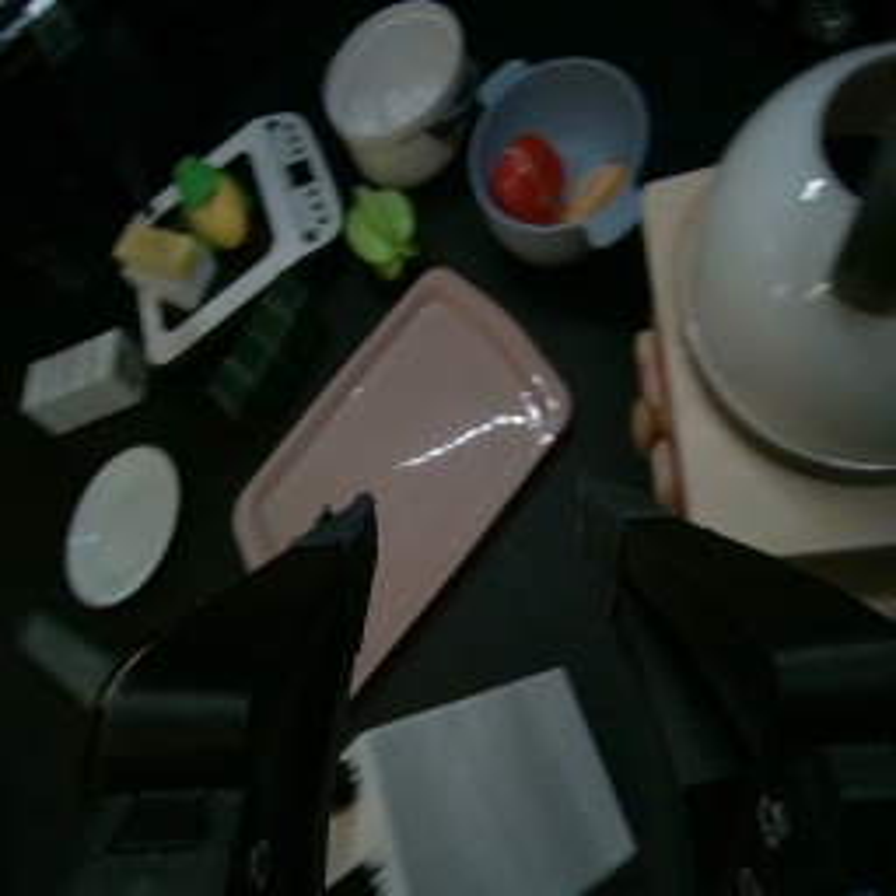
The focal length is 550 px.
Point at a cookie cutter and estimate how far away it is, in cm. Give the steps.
Pixel: (71, 379)
Opposite edges: (23, 408), (143, 359)
Size in the image = sqrt((143 - 23)^2 + (408 - 359)^2) = 130 px
Real size ≈ 10.9 cm
Distance = focal length * real size / size in the image = 550 * 10.9 / 130 = 46.1 cm
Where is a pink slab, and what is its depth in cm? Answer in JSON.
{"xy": [407, 439], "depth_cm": 39.6}
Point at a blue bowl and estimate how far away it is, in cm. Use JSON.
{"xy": [561, 113], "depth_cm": 43.1}
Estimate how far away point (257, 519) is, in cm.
39.7
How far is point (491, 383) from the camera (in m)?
0.393
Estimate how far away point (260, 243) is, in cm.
48.8
